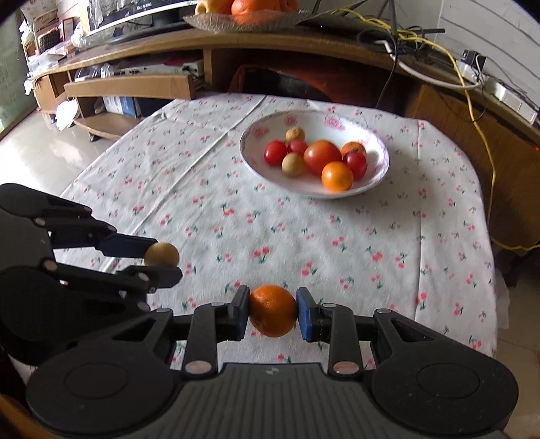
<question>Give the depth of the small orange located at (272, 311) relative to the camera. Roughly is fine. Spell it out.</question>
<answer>one hundred twenty-six millimetres</answer>
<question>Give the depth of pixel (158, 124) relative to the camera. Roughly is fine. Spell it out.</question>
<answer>three hundred eighty-two millimetres</answer>
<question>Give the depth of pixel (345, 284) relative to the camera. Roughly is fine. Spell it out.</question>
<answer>two hundred fourteen millimetres</answer>
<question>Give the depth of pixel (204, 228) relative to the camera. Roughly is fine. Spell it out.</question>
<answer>two hundred fifty-one millimetres</answer>
